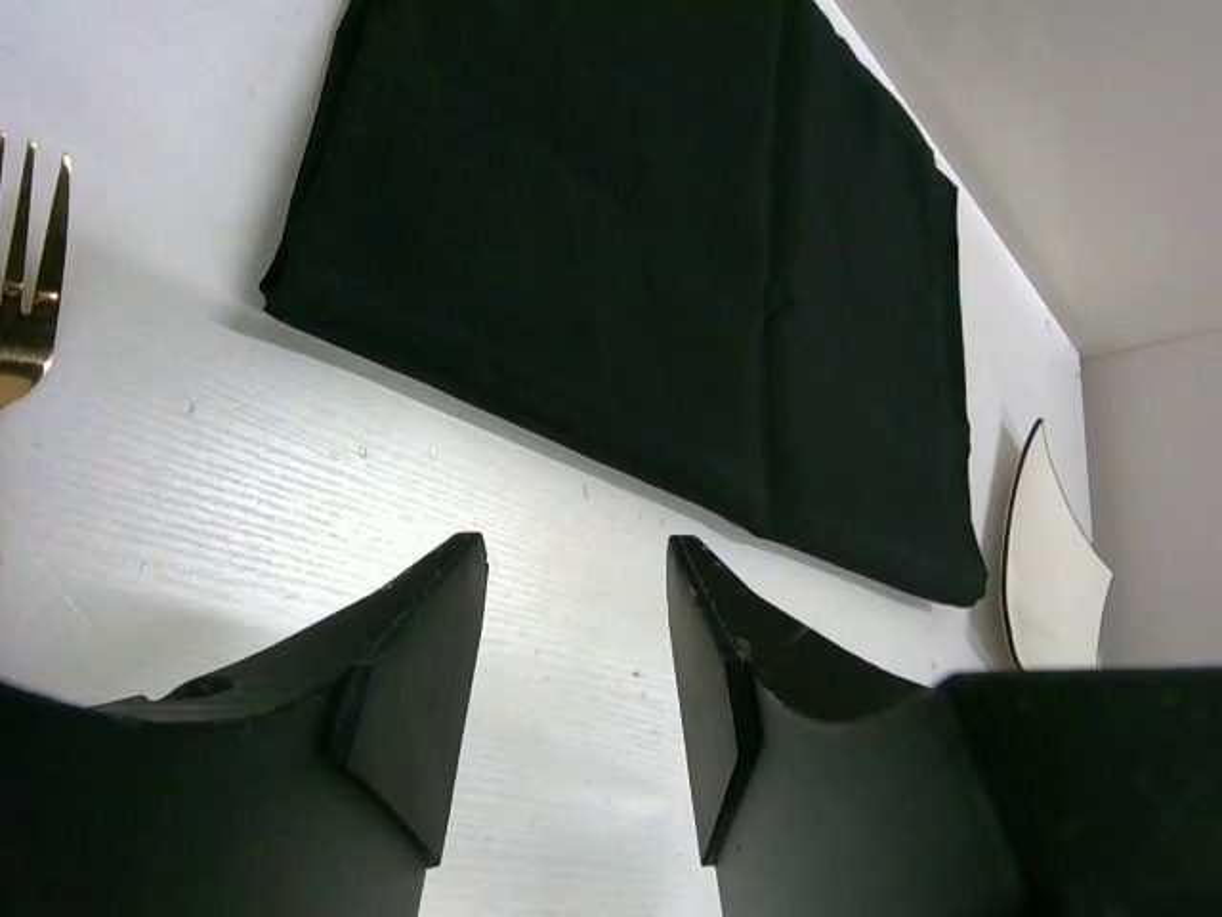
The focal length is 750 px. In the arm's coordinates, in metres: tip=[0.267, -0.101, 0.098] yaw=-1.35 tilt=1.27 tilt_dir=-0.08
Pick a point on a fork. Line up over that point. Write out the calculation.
Fork: pixel (27, 329)
Spot straight below the gripper: (370, 588)
Gap right in the picture ≈ -0.090 m
Gap up in the picture ≈ 0.053 m
Picture right, in the arm's axes = (cos(yaw), sin(yaw)) = (cos(-1.35), sin(-1.35)) = (0.219, -0.976)
Picture up, in the arm's axes = (-sin(yaw), cos(yaw)) = (0.976, 0.219)
Move = gap right · picture right + gap up · picture up = -0.090 · (0.219, -0.976) + 0.053 · (0.976, 0.219) = (0.032, 0.099) m
New position = tip + move = (0.267, -0.101) + (0.032, 0.099) = (0.299, -0.002) m
Distance to move = √(0.032² + 0.099²) = 0.104 m
Lined up before moving (within 0.02 m)? 0.104 ≥ 0.02, so no
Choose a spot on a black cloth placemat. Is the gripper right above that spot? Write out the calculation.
Black cloth placemat: pixel (652, 230)
Spot straight below the gripper: (370, 588)
Gap right in the picture ≈ 0.103 m
Gap up in the picture ≈ 0.153 m
Picture right, in the arm's axes = (cos(yaw), sin(yaw)) = (cos(-1.35), sin(-1.35)) = (0.219, -0.976)
Picture up, in the arm's axes = (-sin(yaw), cos(yaw)) = (0.976, 0.219)
Move = gap right · picture right + gap up · picture up = 0.103 · (0.219, -0.976) + 0.153 · (0.976, 0.219) = (0.172, -0.067) m
New position = tip + move = (0.267, -0.101) + (0.172, -0.067) = (0.439, -0.168) m
Distance to move = √(0.172² + (-0.067)²) = 0.185 m
Lined up (within 0.02 m)? 0.185 ≥ 0.02, so no
